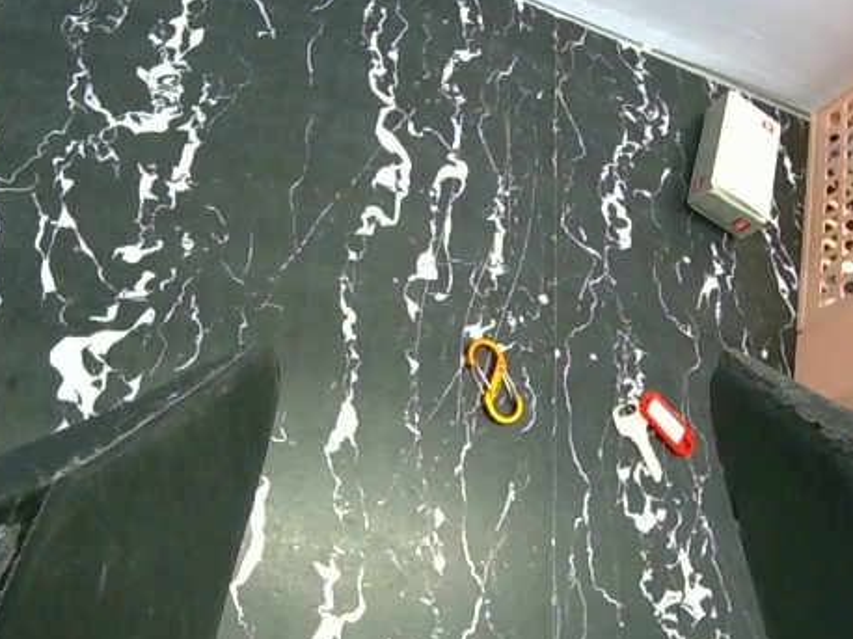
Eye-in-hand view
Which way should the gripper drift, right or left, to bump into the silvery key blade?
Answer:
right
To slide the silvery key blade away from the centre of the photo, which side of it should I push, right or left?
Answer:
left
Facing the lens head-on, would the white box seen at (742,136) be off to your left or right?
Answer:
left
